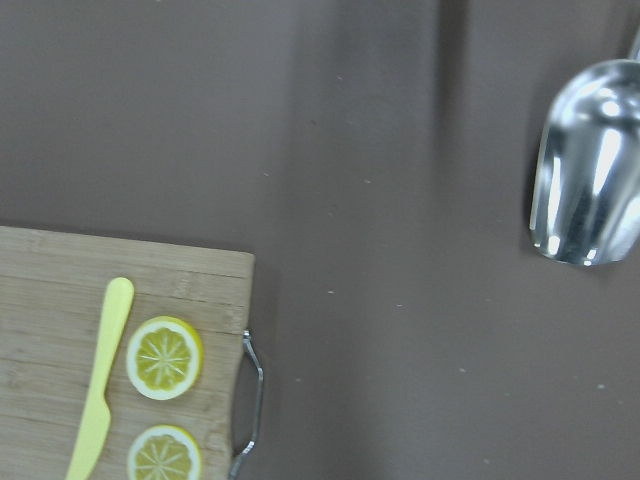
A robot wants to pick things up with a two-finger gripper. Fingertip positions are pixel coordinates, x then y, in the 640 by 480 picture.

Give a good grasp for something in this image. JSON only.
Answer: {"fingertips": [[156, 304], [183, 408]]}

